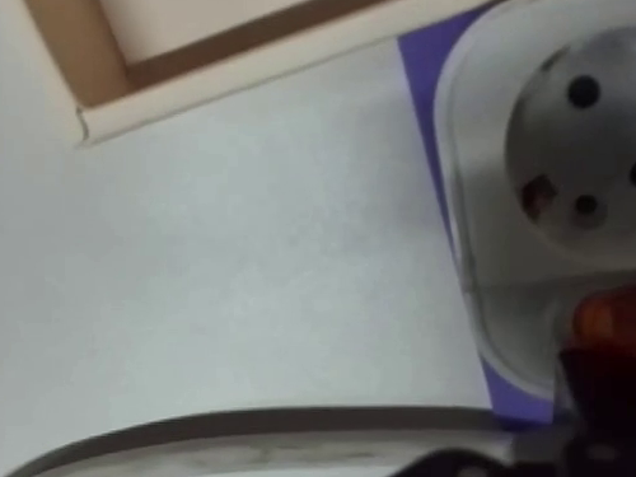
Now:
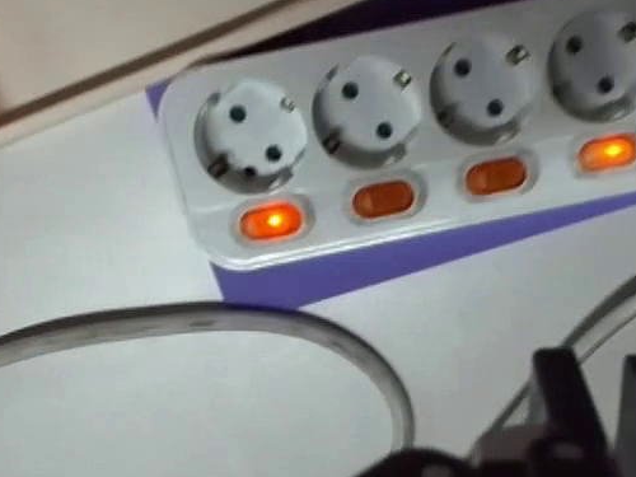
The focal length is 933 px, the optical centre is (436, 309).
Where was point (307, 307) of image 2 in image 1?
out of view
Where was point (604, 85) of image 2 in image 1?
out of view
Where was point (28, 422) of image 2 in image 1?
out of view
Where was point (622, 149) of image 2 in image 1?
out of view
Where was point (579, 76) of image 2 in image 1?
out of view
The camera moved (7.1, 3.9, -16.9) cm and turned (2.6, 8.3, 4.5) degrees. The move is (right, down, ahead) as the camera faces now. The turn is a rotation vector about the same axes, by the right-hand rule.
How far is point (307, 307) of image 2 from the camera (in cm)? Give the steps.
Match in image 1: out of view, so can't triangulate
Depth by eye ~ 38.9 cm
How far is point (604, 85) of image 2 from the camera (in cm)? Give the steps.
Match in image 1: out of view, so can't triangulate
Depth by eye ~ 34.5 cm
